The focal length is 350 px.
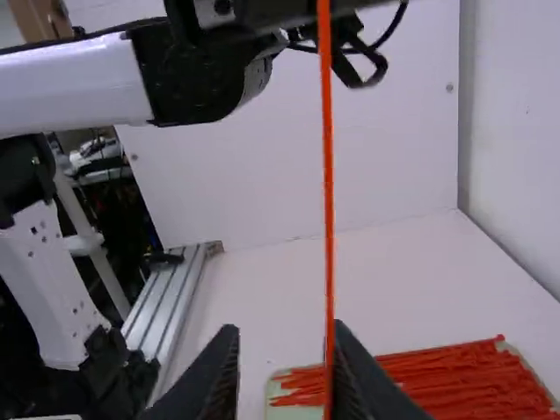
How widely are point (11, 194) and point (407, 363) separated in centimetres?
53.5

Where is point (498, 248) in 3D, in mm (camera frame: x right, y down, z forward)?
(455, 79, 709)

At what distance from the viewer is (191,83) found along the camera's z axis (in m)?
0.194

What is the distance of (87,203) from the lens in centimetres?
170.9

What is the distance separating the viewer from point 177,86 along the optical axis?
0.649 feet

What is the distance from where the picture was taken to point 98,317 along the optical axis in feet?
1.353

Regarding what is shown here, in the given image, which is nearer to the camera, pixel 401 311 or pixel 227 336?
pixel 227 336

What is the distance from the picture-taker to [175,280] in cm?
78.2

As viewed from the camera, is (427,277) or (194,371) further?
(427,277)

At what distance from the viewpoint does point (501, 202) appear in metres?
0.720

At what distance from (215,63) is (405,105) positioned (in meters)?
0.678

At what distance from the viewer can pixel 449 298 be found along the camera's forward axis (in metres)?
0.613

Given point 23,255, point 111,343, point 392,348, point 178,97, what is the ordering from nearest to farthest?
point 178,97
point 23,255
point 111,343
point 392,348

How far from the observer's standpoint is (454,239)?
762 millimetres

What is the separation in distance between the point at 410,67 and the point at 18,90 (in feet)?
2.339

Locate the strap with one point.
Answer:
(325, 175)

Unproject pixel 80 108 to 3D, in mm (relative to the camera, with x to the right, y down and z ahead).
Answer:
(-132, -67, 227)

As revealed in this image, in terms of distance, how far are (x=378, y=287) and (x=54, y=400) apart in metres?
0.541
